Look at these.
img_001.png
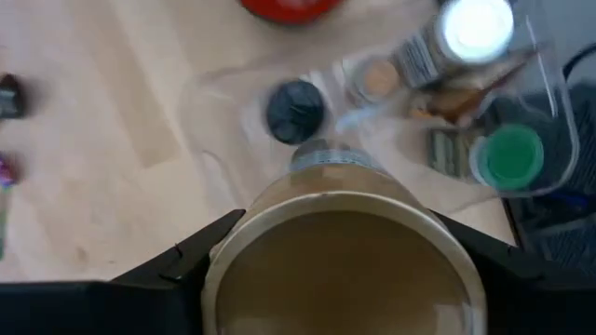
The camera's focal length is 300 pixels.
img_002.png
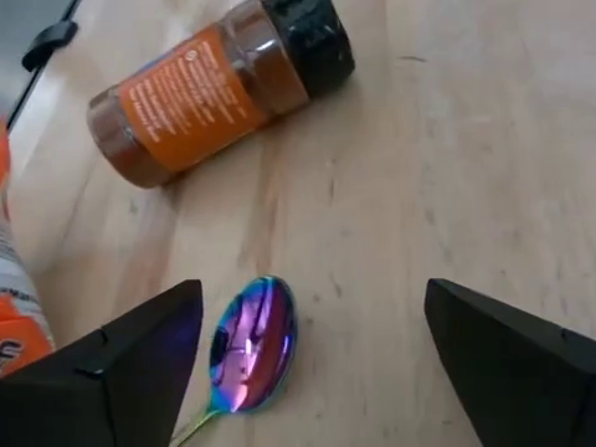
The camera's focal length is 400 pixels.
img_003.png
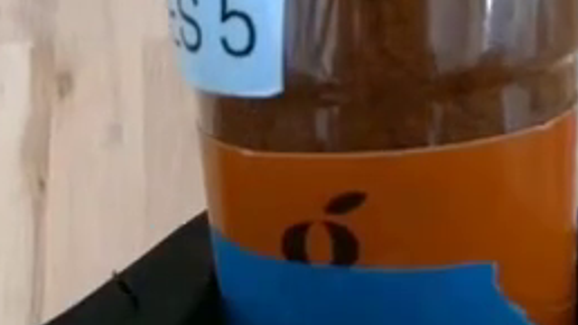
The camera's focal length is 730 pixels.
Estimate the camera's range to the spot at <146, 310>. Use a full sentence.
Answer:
From the lens, the spot at <146, 310> is about 6.9 cm away.
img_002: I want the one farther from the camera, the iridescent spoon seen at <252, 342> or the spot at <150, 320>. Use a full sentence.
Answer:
Seen from the camera, of the iridescent spoon seen at <252, 342> and the spot at <150, 320> the further one is the iridescent spoon seen at <252, 342>.
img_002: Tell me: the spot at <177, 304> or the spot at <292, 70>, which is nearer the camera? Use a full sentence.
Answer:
In the comparison between the spot at <177, 304> and the spot at <292, 70>, the closer to the camera is the spot at <177, 304>.
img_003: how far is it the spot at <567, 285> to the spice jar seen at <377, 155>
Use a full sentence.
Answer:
A string stretched from the spot at <567, 285> to the spice jar seen at <377, 155> would measure 2.7 cm.
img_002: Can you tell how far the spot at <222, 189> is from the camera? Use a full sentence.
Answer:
The range from the camera to the spot at <222, 189> is 17.0 cm.
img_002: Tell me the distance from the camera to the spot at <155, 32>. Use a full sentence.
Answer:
The spot at <155, 32> is at a depth of 27.1 cm.
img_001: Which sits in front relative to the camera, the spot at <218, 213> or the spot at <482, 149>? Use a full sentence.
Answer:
Checking the spot at <218, 213> against the spot at <482, 149>, the one with less depth is the spot at <482, 149>.
